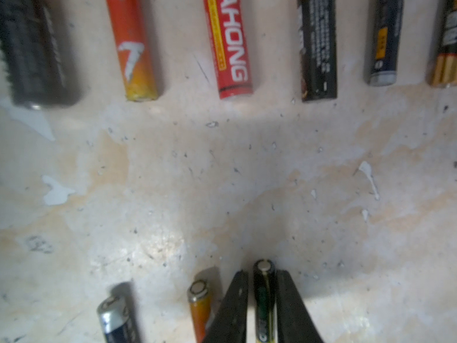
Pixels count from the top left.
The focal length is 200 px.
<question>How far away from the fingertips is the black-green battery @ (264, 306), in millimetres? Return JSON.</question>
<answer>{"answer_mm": 8}</answer>
